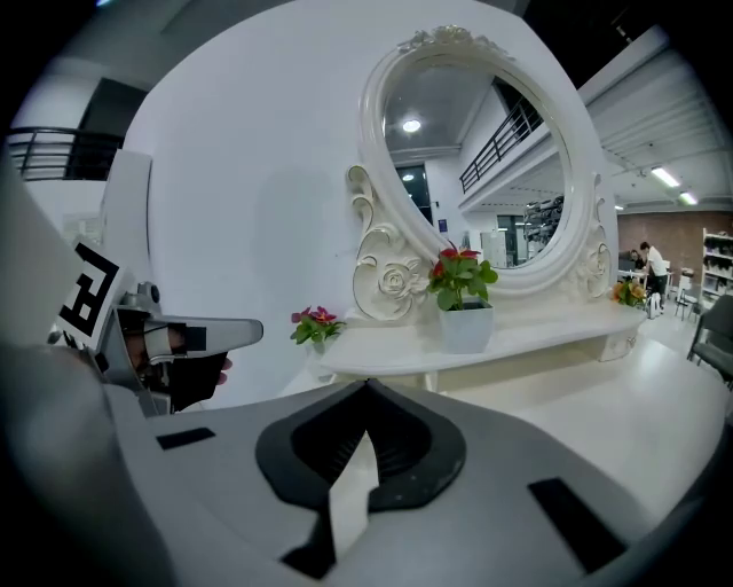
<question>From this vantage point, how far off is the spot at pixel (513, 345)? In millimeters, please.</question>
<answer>197 millimeters</answer>
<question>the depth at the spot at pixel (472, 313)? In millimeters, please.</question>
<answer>186 millimeters</answer>
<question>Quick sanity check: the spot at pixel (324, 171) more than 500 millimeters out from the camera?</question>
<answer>nope</answer>
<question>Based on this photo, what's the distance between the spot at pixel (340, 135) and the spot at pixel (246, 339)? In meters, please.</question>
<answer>0.424 meters</answer>
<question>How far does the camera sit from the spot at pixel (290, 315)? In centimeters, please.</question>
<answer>40.7 centimeters</answer>
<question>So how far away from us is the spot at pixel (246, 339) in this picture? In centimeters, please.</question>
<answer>13.5 centimeters</answer>
